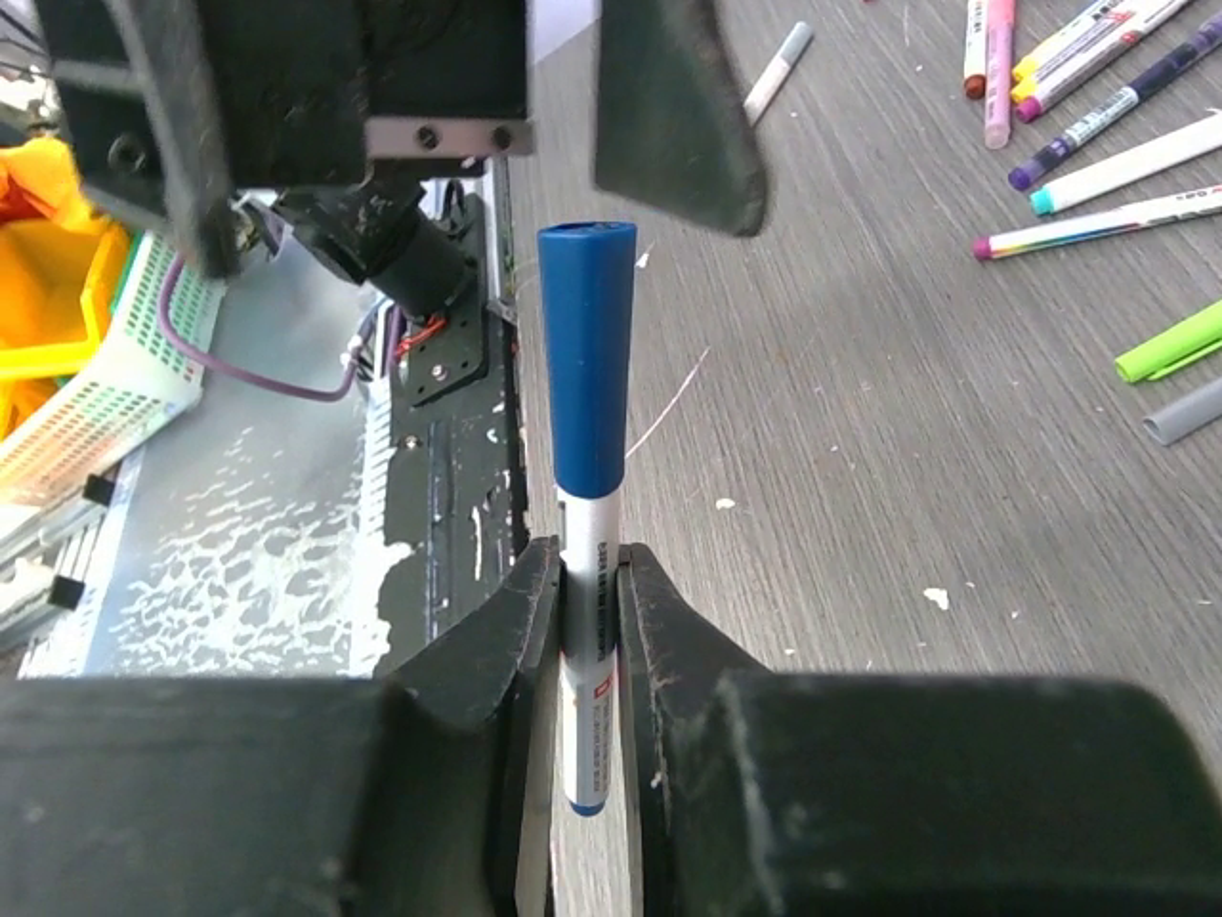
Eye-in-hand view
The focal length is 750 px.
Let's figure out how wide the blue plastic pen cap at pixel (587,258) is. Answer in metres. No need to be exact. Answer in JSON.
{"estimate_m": 0.01}
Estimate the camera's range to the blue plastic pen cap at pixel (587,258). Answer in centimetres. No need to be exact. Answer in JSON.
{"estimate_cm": 9}
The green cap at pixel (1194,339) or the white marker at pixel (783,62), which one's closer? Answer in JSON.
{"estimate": "green cap"}
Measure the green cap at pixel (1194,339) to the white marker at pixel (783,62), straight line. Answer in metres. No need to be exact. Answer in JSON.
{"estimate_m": 0.31}
